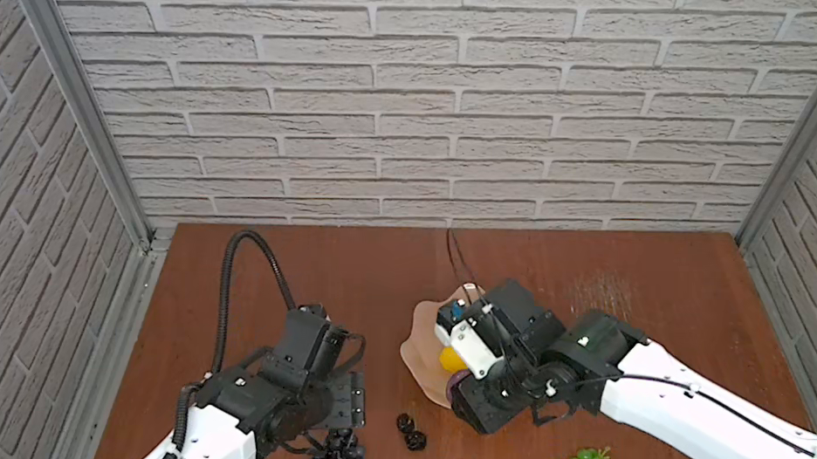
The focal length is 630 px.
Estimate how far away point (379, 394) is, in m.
1.042
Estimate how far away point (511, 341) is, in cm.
61.9
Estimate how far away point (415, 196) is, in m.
1.225
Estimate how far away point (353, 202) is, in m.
1.227
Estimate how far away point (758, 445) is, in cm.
47.4
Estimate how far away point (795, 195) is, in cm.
114.0
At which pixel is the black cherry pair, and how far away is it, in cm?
(415, 440), 94.4 cm
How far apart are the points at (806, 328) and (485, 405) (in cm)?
73.2
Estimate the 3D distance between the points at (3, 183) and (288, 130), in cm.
44.1
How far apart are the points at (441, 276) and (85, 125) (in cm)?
65.7
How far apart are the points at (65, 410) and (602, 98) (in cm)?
102.1
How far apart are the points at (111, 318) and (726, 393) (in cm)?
103.8
